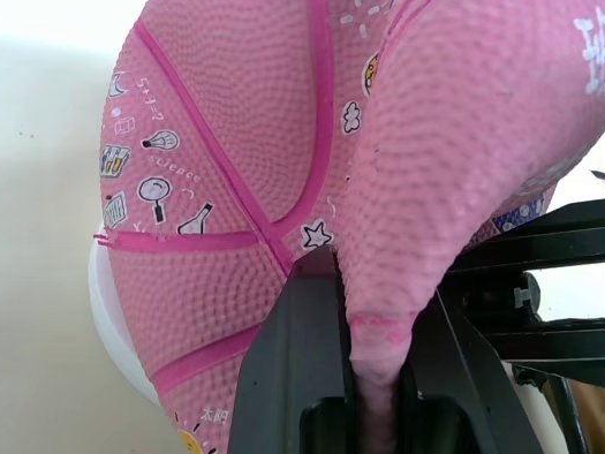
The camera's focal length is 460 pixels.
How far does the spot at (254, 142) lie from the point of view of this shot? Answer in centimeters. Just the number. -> 11.4
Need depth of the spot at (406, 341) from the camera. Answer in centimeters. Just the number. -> 6.1
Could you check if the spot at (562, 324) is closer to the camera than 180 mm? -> yes
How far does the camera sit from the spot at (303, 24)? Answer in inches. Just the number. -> 3.9
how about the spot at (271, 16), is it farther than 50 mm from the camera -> yes
